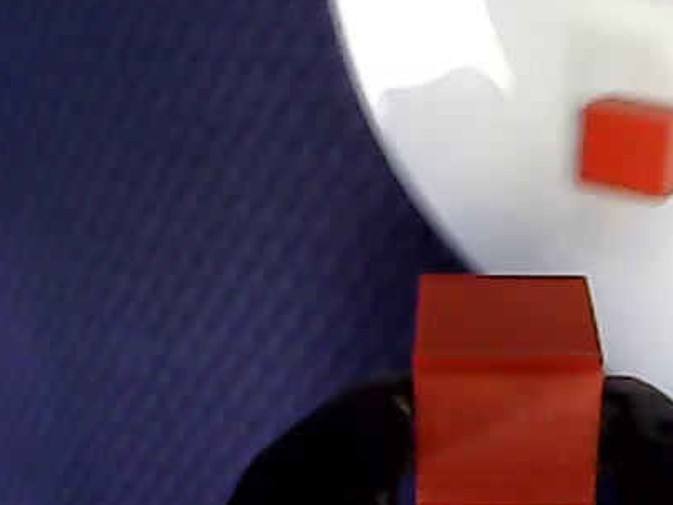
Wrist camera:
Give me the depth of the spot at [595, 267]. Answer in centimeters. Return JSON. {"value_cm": 23.0}
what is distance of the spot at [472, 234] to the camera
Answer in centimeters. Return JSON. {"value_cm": 24.3}
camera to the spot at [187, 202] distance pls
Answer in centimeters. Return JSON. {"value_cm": 29.2}
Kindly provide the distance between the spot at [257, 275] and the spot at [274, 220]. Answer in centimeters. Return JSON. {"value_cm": 1.9}
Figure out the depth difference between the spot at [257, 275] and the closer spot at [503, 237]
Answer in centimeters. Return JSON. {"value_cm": 4.1}
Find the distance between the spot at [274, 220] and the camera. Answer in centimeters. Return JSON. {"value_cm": 27.4}
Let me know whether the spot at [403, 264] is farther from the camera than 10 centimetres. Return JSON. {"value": true}
